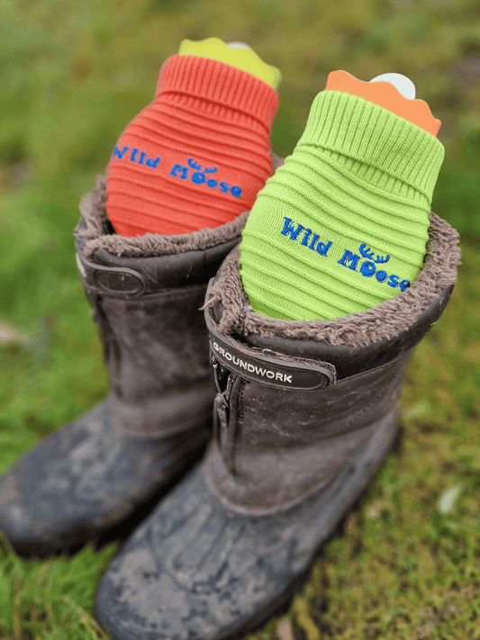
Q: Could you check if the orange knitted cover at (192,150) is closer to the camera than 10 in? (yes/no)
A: No.
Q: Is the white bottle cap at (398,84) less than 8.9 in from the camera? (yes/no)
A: No.
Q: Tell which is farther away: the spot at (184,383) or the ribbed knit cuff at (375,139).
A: The spot at (184,383).
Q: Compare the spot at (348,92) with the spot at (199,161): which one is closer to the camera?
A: The spot at (348,92).
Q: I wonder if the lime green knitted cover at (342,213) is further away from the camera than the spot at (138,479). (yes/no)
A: No.
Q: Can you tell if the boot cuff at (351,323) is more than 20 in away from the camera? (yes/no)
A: No.
